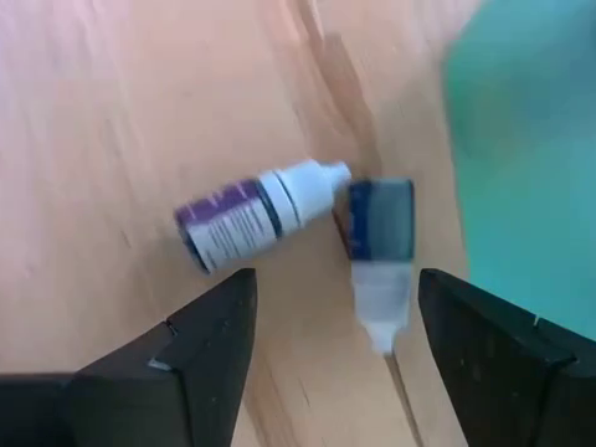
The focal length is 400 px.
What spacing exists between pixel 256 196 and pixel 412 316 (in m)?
0.063

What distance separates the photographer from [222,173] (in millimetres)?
119

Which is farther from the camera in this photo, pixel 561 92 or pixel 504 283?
pixel 504 283

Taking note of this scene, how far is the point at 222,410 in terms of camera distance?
79 millimetres

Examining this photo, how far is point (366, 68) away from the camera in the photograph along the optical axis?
0.424 feet

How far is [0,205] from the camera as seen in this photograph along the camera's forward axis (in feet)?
0.358

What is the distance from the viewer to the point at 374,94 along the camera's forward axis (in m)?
0.129

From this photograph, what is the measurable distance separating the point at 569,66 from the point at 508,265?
64 millimetres

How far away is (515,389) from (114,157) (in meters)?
0.111

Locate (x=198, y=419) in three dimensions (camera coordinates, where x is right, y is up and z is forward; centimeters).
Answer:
(-1.6, -3.2, 6.5)

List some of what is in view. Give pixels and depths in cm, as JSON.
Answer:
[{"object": "food coloring bottles", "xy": [256, 214], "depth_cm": 10.2}]

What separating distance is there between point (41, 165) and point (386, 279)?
0.099 meters

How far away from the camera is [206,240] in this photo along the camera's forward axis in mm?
100

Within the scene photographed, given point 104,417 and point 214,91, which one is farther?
point 214,91

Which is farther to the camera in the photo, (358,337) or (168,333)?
(358,337)

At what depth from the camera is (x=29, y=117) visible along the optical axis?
0.112 meters

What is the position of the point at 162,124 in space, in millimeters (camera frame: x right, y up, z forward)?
(-39, 28, 118)

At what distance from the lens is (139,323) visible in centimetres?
11.2
